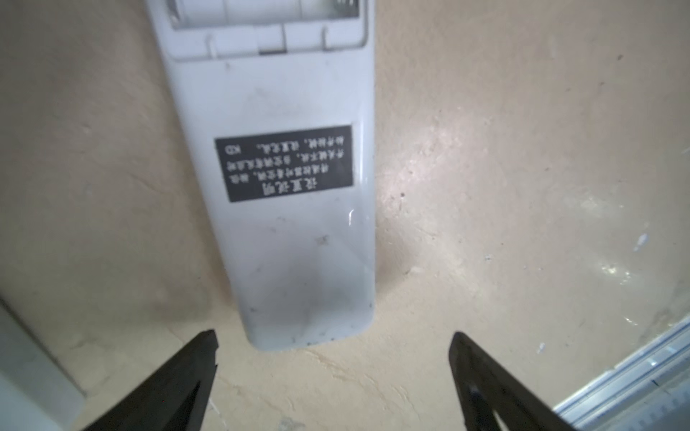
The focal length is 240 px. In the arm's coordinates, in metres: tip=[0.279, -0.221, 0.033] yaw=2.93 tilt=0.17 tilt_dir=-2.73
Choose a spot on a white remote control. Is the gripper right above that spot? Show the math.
White remote control: pixel (291, 231)
Going straight down, the gripper lands at: (328, 337)
Gap right in the picture ≈ -0.012 m
Gap up in the picture ≈ 0.047 m
Picture right, in the arm's axes = (cos(yaw), sin(yaw)) = (cos(2.93), sin(2.93)) = (-0.978, 0.210)
Picture up, in the arm's axes = (-sin(yaw), cos(yaw)) = (-0.210, -0.978)
Move = gap right × picture right + gap up × picture up = -0.012 × (-0.978, 0.210) + 0.047 × (-0.210, -0.978) = (0.002, -0.048) m
New position = tip + move = (0.279, -0.221) + (0.002, -0.048) = (0.281, -0.269) m
Distance to move = √(0.002² + (-0.048)²) = 0.048 m
Lined up (within 0.02 m)? 0.048 ≥ 0.02, so no
